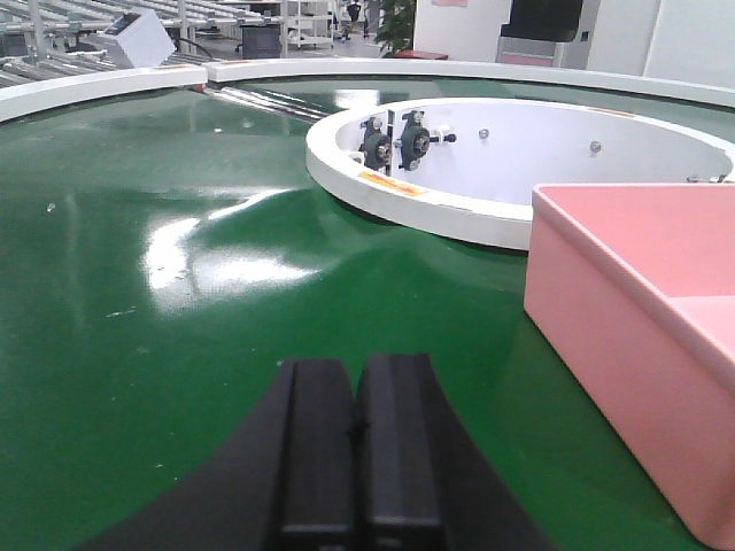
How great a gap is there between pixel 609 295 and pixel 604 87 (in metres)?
1.27

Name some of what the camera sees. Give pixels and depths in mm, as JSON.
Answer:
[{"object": "pink bin", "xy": [643, 311], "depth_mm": 294}]

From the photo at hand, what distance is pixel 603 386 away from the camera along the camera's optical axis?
0.34 meters

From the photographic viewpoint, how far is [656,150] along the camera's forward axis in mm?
906

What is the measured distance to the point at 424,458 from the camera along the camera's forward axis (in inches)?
3.39

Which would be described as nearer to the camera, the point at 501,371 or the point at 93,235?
the point at 501,371

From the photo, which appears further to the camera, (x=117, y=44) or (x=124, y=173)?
(x=117, y=44)

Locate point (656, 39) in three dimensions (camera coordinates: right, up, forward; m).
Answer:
(1.575, 1.104, 3.019)

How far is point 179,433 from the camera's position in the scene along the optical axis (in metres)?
0.32

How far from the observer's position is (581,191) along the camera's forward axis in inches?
16.51

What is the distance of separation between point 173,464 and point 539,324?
0.27m

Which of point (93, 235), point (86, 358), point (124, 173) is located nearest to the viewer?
point (86, 358)

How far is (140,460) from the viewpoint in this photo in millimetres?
297

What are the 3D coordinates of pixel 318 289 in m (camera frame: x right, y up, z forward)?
(-0.031, -0.034, 0.464)

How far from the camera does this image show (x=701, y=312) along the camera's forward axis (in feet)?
1.46

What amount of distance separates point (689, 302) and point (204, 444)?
0.39 metres

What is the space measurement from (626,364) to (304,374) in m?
0.26

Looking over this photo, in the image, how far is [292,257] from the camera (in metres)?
0.51
